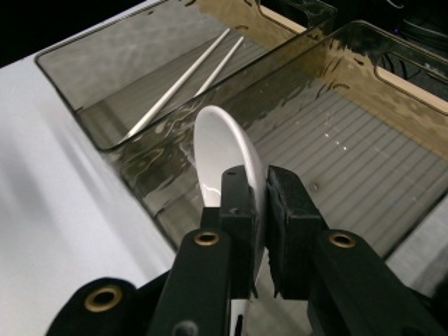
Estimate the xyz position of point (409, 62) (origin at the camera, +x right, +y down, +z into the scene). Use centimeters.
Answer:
(16.6, -9.5, 27.0)

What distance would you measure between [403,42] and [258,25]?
19.1 cm

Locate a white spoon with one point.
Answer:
[224,150]

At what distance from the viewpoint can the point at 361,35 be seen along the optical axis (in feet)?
0.953

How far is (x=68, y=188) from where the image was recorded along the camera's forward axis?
296 millimetres

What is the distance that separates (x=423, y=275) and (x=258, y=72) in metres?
0.205

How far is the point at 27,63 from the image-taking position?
0.416m

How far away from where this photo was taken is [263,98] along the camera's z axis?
0.291 metres

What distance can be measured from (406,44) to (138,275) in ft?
0.987

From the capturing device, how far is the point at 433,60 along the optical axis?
0.252 meters

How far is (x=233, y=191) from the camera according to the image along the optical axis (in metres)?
0.085

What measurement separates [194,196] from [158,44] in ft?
0.659

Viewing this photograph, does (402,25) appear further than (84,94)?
Yes

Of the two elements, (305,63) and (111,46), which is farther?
(111,46)

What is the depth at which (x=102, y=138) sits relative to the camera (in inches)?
12.86

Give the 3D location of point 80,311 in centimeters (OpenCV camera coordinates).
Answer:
(-2.5, 2.5, 5.2)

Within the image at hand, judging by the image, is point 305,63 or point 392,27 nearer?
point 305,63

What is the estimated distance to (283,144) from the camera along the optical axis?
0.989 ft
